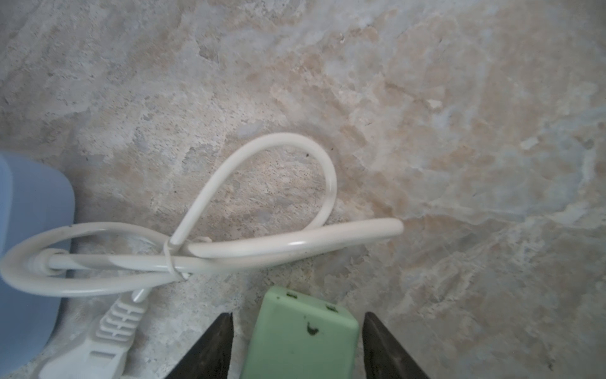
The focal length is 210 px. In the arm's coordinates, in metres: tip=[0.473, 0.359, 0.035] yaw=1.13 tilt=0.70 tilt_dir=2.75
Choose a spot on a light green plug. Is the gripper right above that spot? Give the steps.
Light green plug: pixel (301, 334)
Going straight down, the gripper lands at: (289, 325)
Error right in the image ≈ 0.005 m
Error up in the image ≈ 0.000 m
Image right, in the arm's axes = (cos(yaw), sin(yaw)) = (cos(1.13), sin(1.13)) = (0.427, 0.904)
Image up, in the arm's axes = (-sin(yaw), cos(yaw)) = (-0.904, 0.427)
Move = error right · image right + error up · image up = 0.005 · (0.427, 0.904) + 0.000 · (-0.904, 0.427) = (0.002, 0.005) m
New position = tip + move = (0.473, 0.359) + (0.002, 0.005) = (0.475, 0.364) m
Length of the move = √(0.002² + 0.005²) = 0.005 m
Lined up (within 0.02 m)? 0.005 < 0.02, so yes
